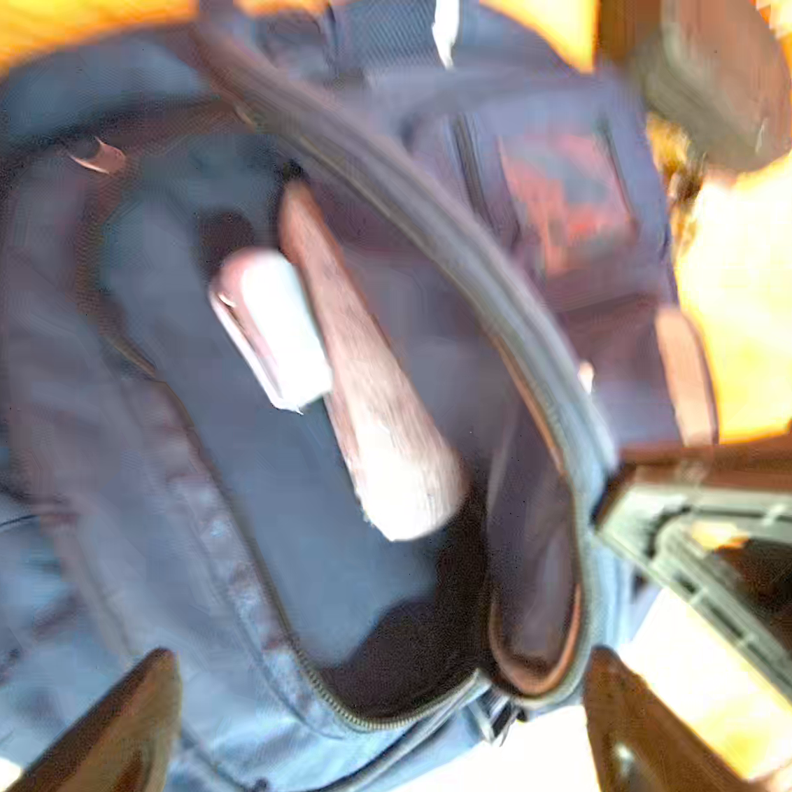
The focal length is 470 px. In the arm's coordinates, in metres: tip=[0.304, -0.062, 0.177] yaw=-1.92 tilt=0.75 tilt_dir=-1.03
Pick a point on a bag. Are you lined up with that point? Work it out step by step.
Bag: at (52, 497)
Going straight down, the gripper lands at: (250, 580)
Gap right in the picture ≈ -0.060 m
Gap up in the picture ≈ 0.029 m
Picture right, in the arm's axes = (cos(yaw), sin(yaw)) = (cos(-1.92), sin(-1.92)) = (-0.342, -0.940)
Picture up, in the arm's axes = (-sin(yaw), cos(yaw)) = (0.940, -0.342)
Move = gap right * picture right + gap up * picture up = -0.060 * (-0.342, -0.940) + 0.029 * (0.940, -0.342) = (0.048, 0.046) m
New position = tip + move = (0.304, -0.062) + (0.048, 0.046) = (0.352, -0.016) m
Length of the move = sqrt(0.048^2 + 0.046^2) = 0.066 m
Lined up (within 0.02 m)? 0.066 >= 0.02, so no
